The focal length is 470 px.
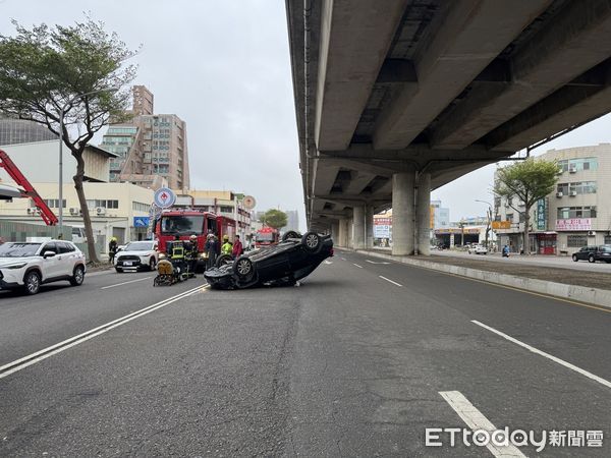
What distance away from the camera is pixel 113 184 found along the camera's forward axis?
54.2 meters

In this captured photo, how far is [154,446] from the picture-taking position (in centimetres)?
349

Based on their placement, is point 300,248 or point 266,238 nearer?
point 300,248

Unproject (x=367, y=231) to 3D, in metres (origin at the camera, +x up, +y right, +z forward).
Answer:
(-0.34, 8.27, 63.44)

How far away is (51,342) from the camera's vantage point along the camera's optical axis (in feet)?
23.0

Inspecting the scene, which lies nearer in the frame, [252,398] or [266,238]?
[252,398]

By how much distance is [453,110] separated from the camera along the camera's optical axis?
24.8 metres

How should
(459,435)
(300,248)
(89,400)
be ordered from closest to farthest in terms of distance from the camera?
1. (459,435)
2. (89,400)
3. (300,248)

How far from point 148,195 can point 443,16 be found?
5314 centimetres

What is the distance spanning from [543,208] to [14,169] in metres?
59.1

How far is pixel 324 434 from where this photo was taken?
3676 mm

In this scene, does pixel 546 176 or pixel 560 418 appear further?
pixel 546 176

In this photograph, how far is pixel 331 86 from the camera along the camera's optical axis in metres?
17.7

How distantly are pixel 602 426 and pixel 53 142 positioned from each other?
2618 inches

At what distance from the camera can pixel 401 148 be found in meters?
30.3

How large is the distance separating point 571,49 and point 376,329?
38.2 ft

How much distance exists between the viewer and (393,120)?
23.8 meters

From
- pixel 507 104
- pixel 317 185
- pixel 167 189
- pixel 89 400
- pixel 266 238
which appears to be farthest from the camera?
pixel 317 185

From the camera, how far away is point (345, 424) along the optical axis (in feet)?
12.6

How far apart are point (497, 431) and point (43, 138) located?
82.2 meters

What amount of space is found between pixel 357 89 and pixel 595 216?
51.3 m

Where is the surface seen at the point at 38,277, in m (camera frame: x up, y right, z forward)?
(-1.45, -8.00, 14.13)

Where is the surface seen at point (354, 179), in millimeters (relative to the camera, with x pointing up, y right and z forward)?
(4790, 4790, 45812)
